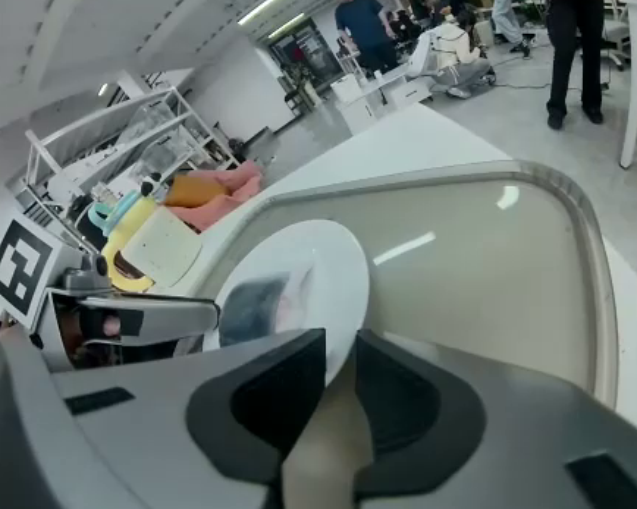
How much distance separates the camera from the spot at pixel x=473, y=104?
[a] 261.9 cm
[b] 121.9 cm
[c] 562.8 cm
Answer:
[b] 121.9 cm
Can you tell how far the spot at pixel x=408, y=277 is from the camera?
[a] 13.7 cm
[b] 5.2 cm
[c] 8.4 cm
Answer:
[a] 13.7 cm
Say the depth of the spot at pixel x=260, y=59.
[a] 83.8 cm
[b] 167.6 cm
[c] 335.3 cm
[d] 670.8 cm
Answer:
[c] 335.3 cm
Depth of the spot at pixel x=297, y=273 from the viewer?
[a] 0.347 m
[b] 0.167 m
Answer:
[b] 0.167 m
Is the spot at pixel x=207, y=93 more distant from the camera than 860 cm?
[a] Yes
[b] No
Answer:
[b] No
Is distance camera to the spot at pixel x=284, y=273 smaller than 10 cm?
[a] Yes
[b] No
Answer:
[b] No
